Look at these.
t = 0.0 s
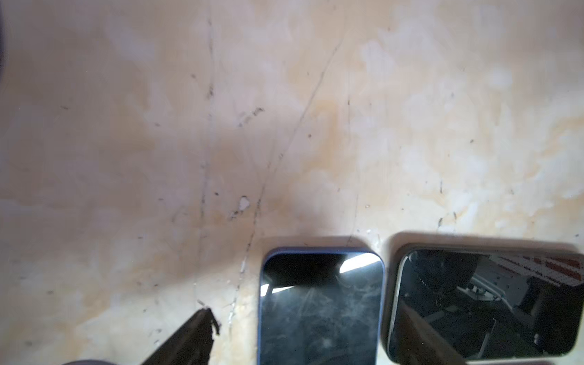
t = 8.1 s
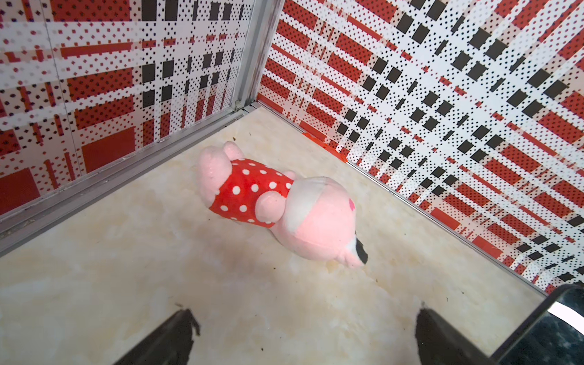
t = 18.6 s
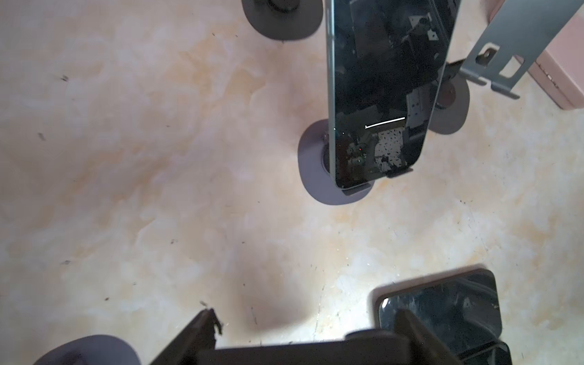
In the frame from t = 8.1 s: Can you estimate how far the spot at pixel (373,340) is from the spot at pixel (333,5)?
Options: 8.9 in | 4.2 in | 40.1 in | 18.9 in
18.9 in
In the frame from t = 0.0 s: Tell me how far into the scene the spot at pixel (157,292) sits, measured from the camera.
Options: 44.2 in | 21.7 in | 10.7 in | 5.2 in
5.2 in
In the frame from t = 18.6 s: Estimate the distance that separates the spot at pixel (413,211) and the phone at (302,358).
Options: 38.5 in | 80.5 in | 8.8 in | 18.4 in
8.8 in
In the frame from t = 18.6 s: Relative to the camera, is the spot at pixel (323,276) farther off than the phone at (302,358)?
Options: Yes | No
Yes
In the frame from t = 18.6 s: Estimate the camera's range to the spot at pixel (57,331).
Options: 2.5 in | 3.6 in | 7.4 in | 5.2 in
7.4 in
